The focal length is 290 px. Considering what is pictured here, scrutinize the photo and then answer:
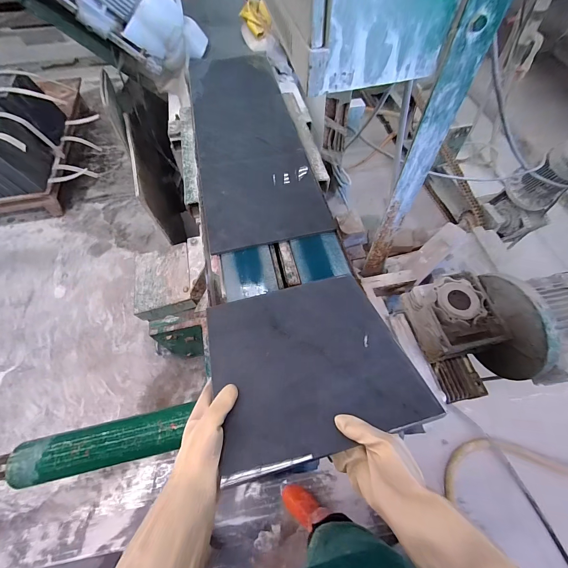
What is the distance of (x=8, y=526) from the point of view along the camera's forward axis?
3.308ft

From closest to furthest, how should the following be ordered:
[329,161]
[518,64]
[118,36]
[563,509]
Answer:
1. [329,161]
2. [118,36]
3. [563,509]
4. [518,64]

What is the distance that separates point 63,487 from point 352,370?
4.205 ft

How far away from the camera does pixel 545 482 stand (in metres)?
1.24

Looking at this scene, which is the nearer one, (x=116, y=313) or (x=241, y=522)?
(x=241, y=522)

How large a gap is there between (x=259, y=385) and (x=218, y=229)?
0.41m

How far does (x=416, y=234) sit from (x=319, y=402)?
27.49 inches

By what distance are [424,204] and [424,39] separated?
138.0 centimetres

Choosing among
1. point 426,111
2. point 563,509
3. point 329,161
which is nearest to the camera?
point 426,111

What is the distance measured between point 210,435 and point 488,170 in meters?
2.17

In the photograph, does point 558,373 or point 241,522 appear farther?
point 241,522

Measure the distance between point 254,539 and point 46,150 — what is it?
2.06 meters

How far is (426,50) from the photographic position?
306 millimetres

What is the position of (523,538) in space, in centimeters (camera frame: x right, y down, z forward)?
(90.2, 96.0, 107.5)

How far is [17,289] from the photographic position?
4.797 feet

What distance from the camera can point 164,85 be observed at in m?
1.09

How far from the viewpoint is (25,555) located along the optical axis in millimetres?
969

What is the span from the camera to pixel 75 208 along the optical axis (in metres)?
1.72

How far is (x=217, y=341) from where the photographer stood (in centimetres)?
49.2

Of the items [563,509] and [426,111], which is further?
[563,509]

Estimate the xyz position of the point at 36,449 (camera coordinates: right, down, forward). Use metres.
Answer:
(-0.501, 0.336, 0.579)

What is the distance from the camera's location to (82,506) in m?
1.04

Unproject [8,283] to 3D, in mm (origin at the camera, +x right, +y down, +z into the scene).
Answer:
(-1429, -1, 1480)
